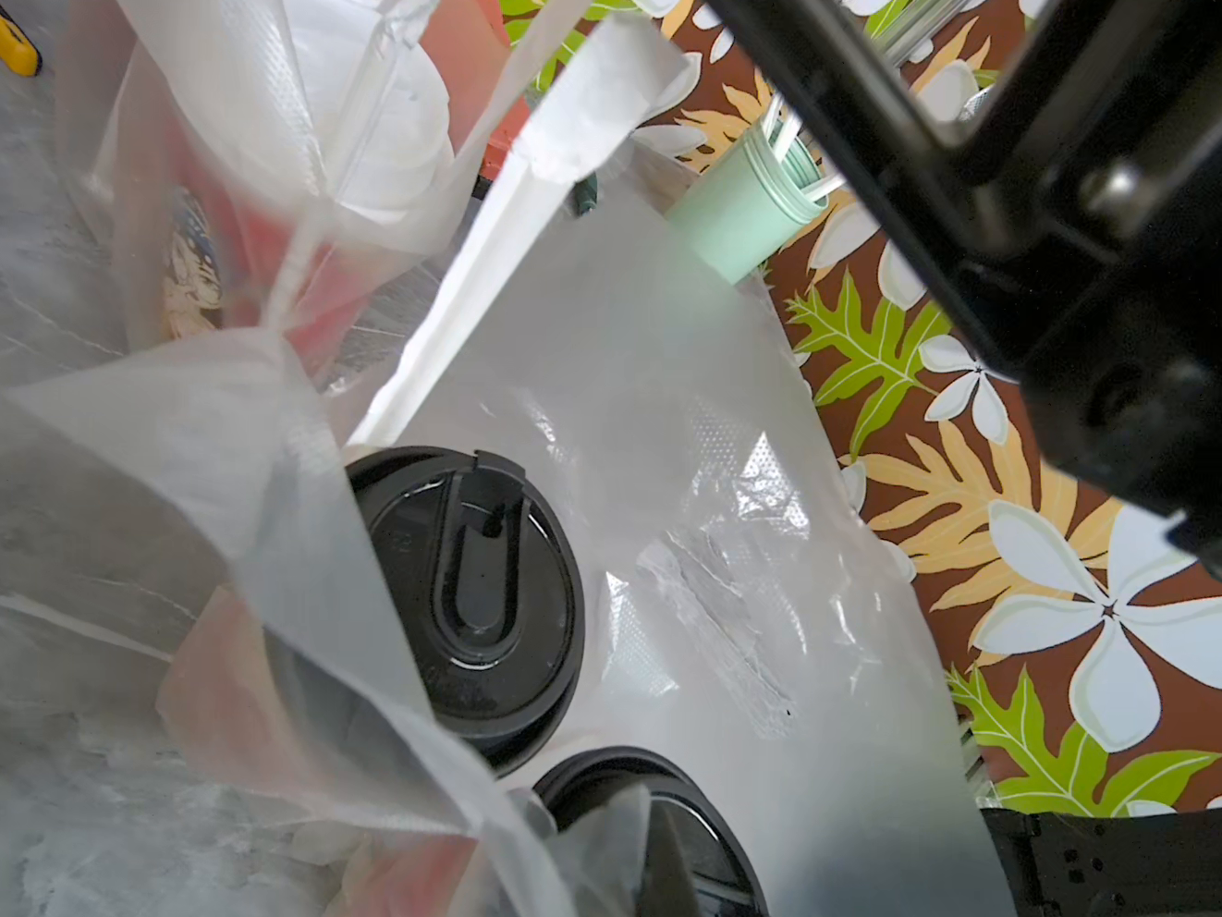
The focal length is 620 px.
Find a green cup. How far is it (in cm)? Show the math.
Pixel: (741, 210)
Opposite edges: (716, 164), (789, 238)
Size in the image = sqrt((789 - 716)^2 + (238 - 164)^2) = 104 px
Physical size ≈ 9.8 cm
Depth = focal length * physical size / size in the image = 620 * 9.8 / 104 = 58.4 cm
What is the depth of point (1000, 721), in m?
0.72
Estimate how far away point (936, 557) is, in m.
0.77
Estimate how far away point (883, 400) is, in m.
0.80
